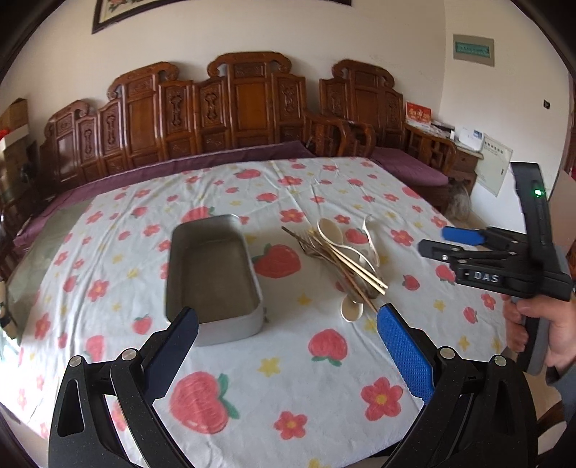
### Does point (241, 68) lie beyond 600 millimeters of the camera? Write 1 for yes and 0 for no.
1

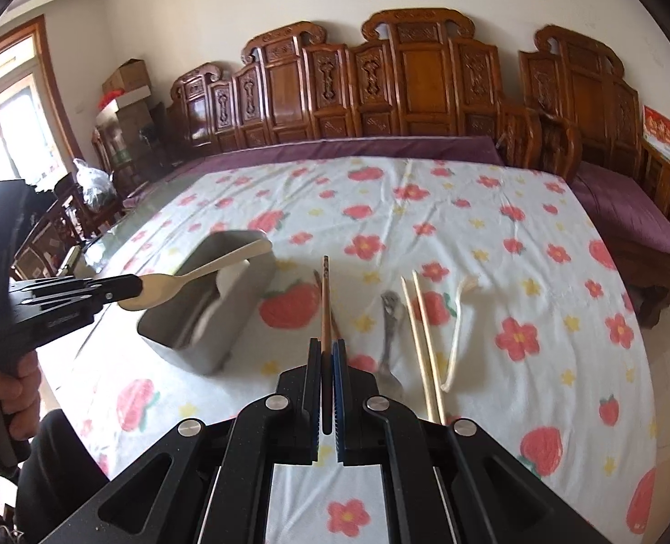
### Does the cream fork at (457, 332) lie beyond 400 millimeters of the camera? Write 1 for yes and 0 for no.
0

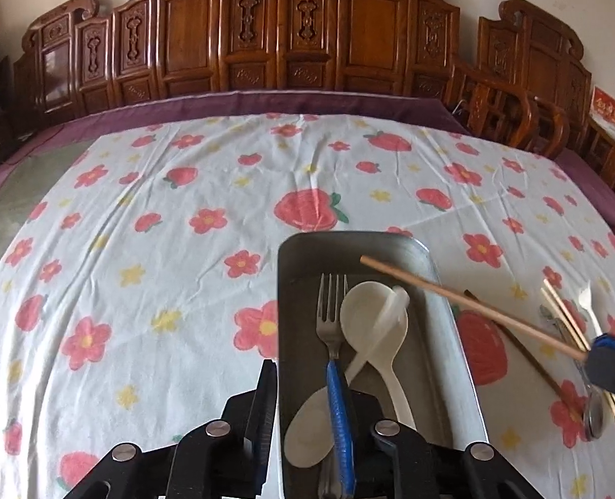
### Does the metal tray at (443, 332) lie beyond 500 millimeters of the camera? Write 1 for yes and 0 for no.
0

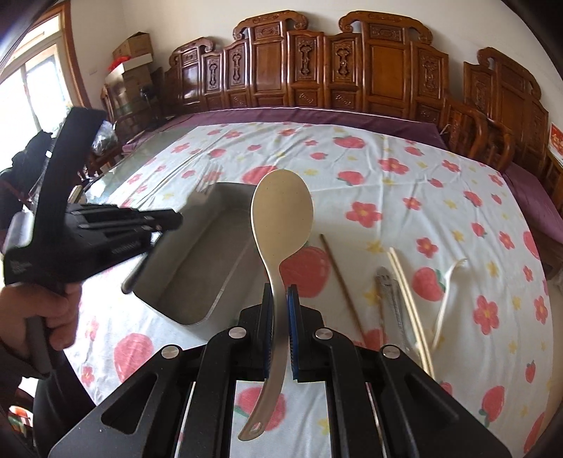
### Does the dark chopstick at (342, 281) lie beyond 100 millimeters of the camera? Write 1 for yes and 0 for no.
1

